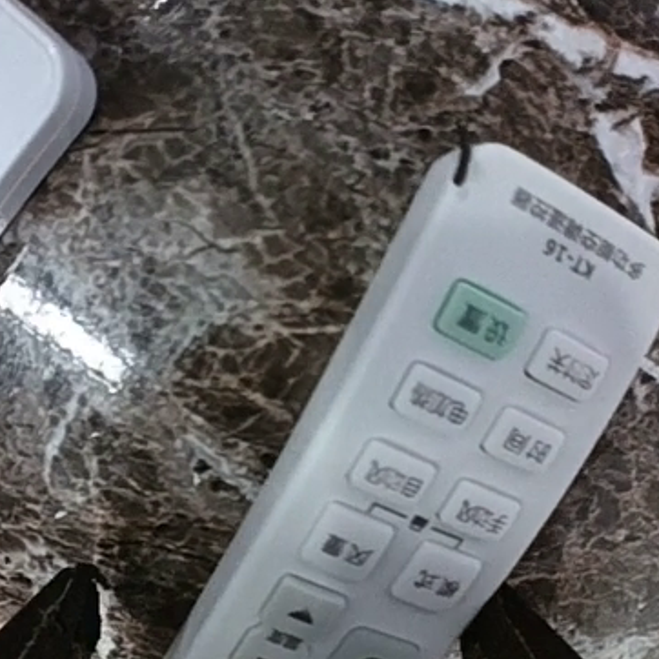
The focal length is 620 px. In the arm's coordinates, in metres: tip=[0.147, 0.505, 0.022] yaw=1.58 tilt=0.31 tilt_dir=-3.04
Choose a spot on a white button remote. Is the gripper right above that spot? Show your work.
White button remote: pixel (439, 452)
Where the gripper would land: (277, 605)
Error right in the picture ≈ 0.022 m
Error up in the picture ≈ 0.033 m
Picture right, in the arm's axes = (cos(yaw), sin(yaw)) = (cos(1.58), sin(1.58)) = (-0.009, 1.000)
Picture up, in the arm's axes = (-sin(yaw), cos(yaw)) = (-1.000, -0.009)
Move = error right · picture right + error up · picture up = 0.022 · (-0.009, 1.000) + 0.033 · (-1.000, -0.009) = (-0.033, 0.022) m
Target = tip + move = (0.147, 0.505) + (-0.033, 0.022) = (0.114, 0.527) m
Distance to move = √((-0.033)² + 0.022²) = 0.040 m
Lined up (within 0.02 m)? 0.040 ≥ 0.02, so no
